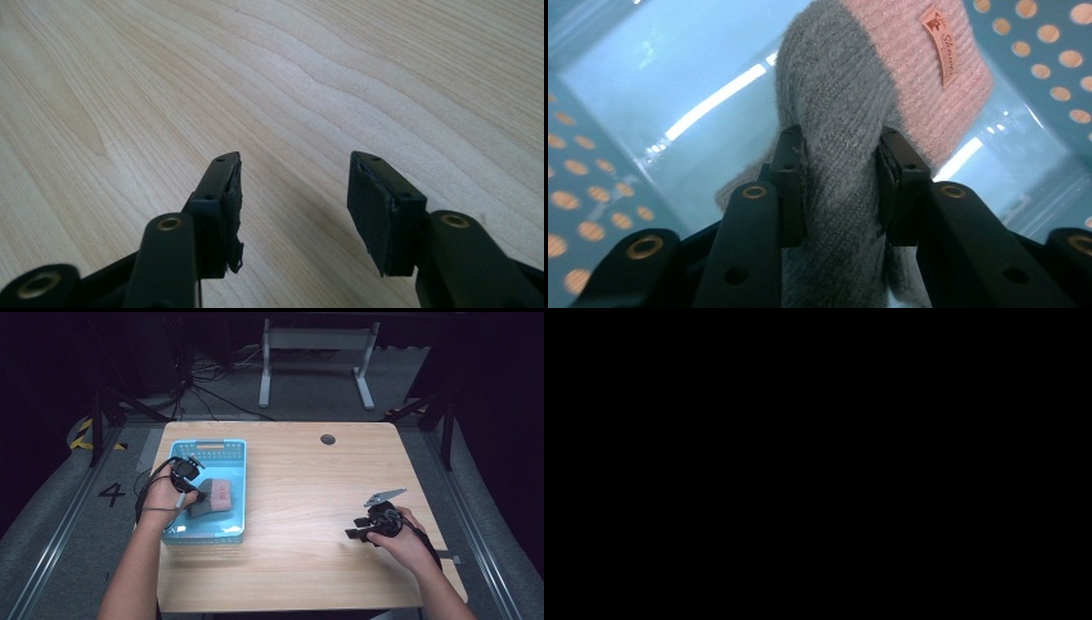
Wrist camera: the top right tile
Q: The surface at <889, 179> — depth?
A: That's 83 mm.
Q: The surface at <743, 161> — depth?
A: That's 158 mm.
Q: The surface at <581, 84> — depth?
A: That's 157 mm.
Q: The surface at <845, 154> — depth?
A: That's 92 mm.
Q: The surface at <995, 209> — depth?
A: That's 162 mm.
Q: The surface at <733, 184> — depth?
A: That's 157 mm.
